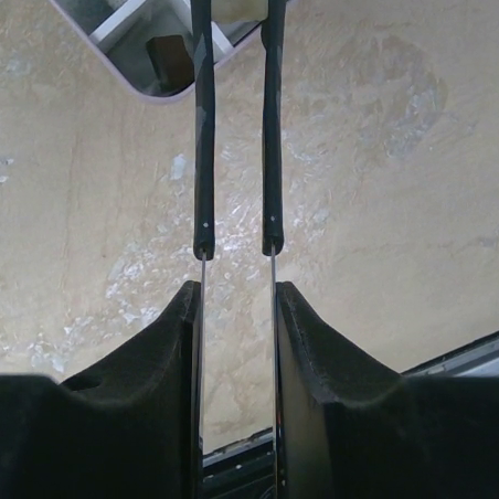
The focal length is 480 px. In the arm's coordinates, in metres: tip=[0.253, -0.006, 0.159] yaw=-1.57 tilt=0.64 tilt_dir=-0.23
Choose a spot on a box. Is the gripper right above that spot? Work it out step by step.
Box: at (121, 34)
Going straight down, the gripper lands at: (200, 200)
Gap right in the image ≈ -0.039 m
Gap up in the image ≈ 0.088 m
Image right, in the arm's axes = (cos(yaw), sin(yaw)) = (cos(-1.57), sin(-1.57)) = (0.001, -1.000)
Image up, in the arm's axes = (-sin(yaw), cos(yaw)) = (1.000, 0.001)
Move = gap right × image right + gap up × image up = -0.039 × (0.001, -1.000) + 0.088 × (1.000, 0.001) = (0.088, 0.039) m
New position = tip + move = (0.253, -0.006) + (0.088, 0.039) = (0.341, 0.033) m
Length of the move = √(0.088² + 0.039²) = 0.096 m
Lined up (within 0.02 m)? 0.096 ≥ 0.02, so no
